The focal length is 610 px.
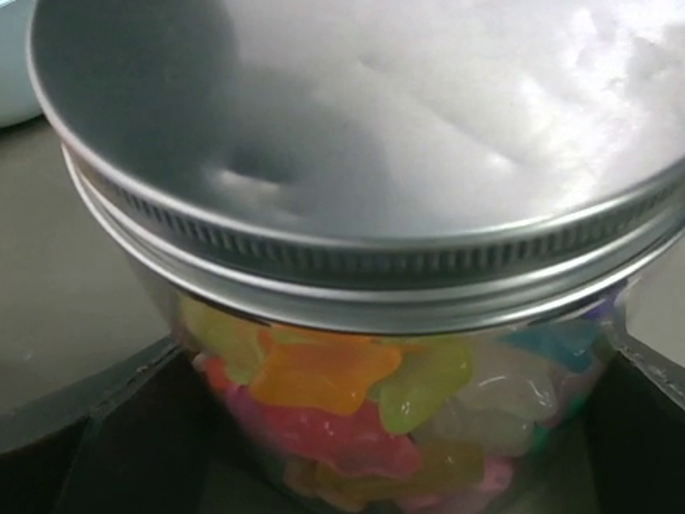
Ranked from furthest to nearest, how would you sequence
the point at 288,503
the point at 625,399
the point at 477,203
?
1. the point at 288,503
2. the point at 625,399
3. the point at 477,203

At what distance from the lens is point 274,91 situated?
0.059m

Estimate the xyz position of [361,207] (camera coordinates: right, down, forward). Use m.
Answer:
(0.002, -0.004, 0.051)

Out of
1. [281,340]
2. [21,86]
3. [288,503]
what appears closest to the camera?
[281,340]

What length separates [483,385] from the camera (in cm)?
7.9

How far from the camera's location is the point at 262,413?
93 mm

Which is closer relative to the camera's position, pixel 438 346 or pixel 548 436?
pixel 438 346

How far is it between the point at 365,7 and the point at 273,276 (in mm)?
32

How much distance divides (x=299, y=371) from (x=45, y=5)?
5.1cm

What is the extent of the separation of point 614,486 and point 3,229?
0.585 feet

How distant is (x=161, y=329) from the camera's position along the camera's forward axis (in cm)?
16.3

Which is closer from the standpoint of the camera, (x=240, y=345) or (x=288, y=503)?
(x=240, y=345)

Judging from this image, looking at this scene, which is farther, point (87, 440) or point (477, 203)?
point (87, 440)

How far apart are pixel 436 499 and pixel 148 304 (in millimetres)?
95

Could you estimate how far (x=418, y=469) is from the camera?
3.91 inches

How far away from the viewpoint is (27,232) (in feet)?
0.616

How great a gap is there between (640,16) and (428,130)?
0.028 meters

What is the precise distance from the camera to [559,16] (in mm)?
63

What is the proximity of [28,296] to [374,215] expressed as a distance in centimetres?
15.2

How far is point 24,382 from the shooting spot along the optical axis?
6.21 inches

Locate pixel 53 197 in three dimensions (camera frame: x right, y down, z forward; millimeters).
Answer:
(-89, -19, 195)

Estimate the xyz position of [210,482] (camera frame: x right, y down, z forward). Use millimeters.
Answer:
(-29, 50, 139)

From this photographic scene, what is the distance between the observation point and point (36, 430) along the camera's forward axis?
0.261ft
